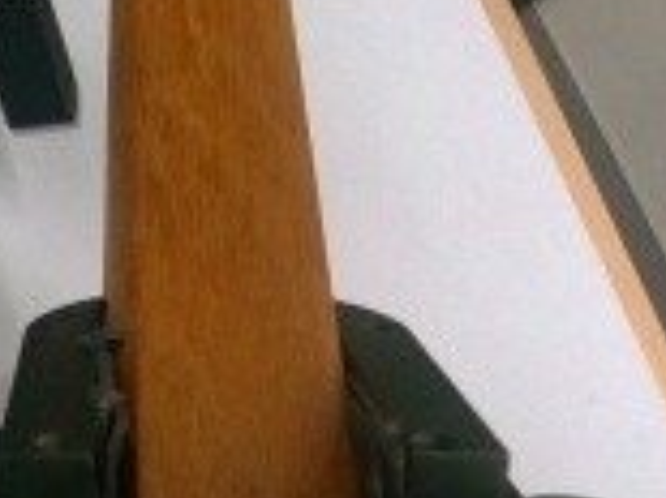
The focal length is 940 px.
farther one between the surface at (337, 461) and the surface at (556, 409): The surface at (556, 409)
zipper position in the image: Not in the image
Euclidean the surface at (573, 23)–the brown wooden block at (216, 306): 2038 millimeters
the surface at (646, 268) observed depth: 1961 millimeters
